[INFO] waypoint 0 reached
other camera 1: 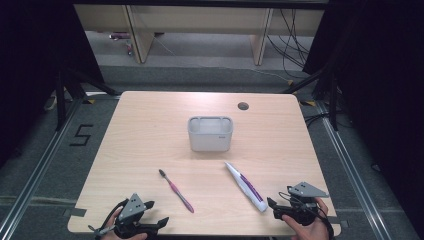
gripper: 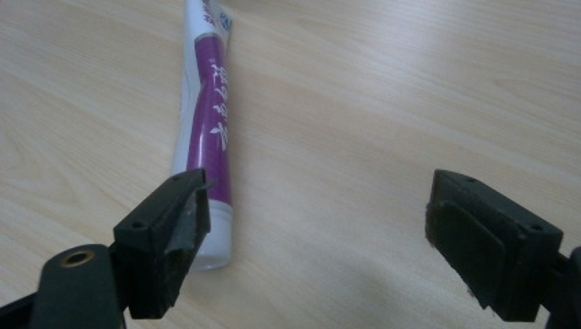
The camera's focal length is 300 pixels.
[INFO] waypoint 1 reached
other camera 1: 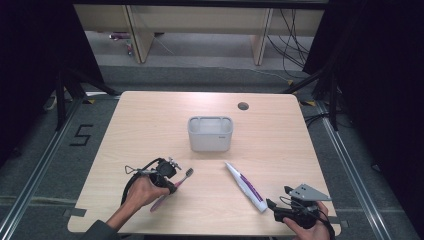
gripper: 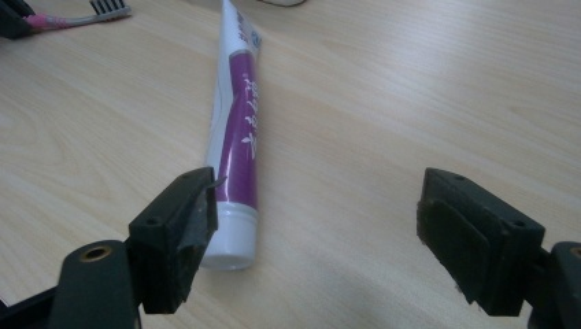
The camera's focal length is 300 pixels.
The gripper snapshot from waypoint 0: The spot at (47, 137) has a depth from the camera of 18.1 centimeters.
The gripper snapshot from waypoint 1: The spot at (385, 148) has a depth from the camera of 18.6 centimeters.
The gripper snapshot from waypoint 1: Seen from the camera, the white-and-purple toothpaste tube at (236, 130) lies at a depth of 15.3 centimeters.
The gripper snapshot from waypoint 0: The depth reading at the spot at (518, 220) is 6.5 centimeters.
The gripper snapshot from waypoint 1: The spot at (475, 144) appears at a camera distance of 18.7 centimeters.
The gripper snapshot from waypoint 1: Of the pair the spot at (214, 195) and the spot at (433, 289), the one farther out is the spot at (433, 289).
